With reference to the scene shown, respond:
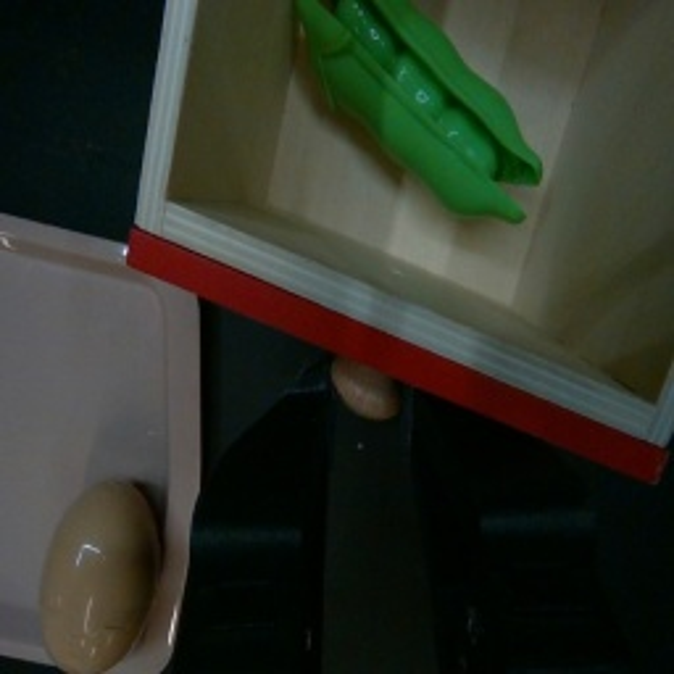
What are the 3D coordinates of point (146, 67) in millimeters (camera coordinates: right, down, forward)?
(-71, -74, 151)

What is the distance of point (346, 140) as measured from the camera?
5.73 inches

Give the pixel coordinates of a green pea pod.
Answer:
(422,106)

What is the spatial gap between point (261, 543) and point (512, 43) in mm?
143

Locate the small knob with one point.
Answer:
(367, 396)

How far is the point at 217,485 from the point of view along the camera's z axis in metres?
0.07

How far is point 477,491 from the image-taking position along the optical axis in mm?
75

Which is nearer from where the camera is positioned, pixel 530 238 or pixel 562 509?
pixel 562 509

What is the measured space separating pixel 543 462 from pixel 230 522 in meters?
0.06

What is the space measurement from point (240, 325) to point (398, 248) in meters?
0.07

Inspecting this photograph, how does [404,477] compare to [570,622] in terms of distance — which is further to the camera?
[404,477]

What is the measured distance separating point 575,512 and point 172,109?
0.09 meters

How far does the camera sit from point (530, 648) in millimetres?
62

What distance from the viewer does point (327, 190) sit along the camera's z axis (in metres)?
0.15

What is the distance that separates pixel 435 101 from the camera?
0.405 feet

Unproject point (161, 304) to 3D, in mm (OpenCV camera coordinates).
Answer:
(-68, -9, 157)

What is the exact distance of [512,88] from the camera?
0.14 metres

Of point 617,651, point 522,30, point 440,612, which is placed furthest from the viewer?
point 522,30

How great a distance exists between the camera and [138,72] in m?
0.15
